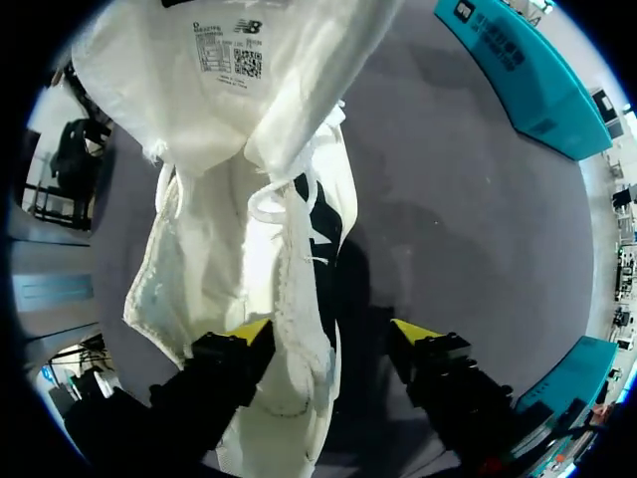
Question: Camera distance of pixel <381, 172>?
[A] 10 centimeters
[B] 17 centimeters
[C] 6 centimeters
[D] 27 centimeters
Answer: [B] 17 centimeters

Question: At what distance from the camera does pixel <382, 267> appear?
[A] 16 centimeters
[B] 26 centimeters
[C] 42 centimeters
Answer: [A] 16 centimeters

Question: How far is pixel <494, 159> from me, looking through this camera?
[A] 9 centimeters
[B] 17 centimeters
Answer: [B] 17 centimeters

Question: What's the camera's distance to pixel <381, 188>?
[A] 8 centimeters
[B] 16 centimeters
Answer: [B] 16 centimeters

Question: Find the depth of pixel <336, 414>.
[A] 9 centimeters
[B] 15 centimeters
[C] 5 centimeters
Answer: [B] 15 centimeters

